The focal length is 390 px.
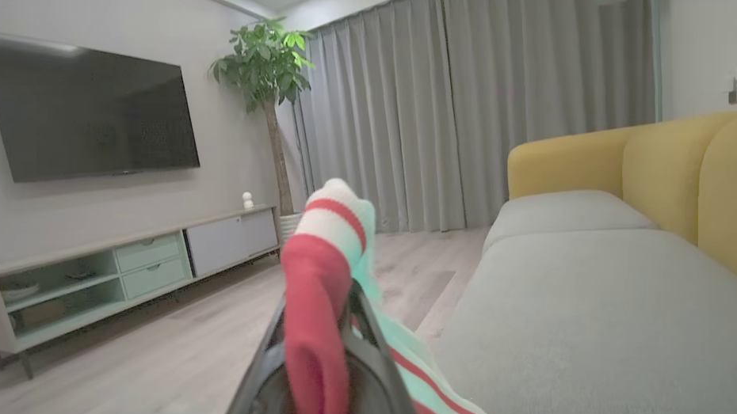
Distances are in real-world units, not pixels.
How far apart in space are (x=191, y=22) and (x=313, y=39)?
1267mm

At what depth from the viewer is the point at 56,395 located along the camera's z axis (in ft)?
4.238

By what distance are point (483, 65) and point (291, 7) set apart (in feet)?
6.366

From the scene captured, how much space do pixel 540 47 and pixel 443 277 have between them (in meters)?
2.095

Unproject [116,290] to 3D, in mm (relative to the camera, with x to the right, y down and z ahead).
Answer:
(-1343, 434, 1898)

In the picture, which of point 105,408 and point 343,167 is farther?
point 343,167

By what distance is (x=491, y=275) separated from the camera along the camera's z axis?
1.022 meters

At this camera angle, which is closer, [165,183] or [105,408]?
[105,408]

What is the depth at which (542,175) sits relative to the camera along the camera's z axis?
2.555 meters

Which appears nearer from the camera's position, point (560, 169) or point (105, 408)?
point (105, 408)

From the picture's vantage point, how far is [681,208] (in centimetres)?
136.3

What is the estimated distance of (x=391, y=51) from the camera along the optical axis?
12.198ft

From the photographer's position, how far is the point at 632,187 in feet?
6.764

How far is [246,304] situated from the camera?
2.169 m

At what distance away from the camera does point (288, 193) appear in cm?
347.1

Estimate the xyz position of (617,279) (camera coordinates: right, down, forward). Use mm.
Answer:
(505, 151, 841)

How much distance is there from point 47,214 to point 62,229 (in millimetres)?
112
